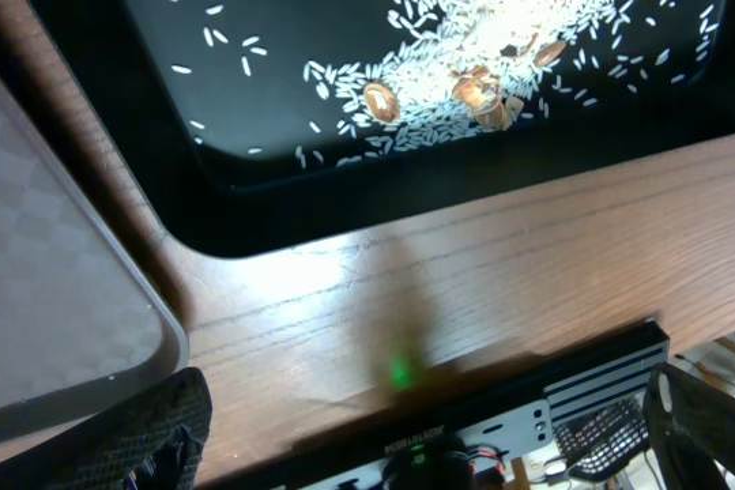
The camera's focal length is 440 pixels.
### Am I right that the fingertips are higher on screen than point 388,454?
yes

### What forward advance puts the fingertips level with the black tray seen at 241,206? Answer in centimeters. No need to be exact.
11

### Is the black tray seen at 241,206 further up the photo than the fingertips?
yes

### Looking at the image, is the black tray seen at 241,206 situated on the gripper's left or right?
left

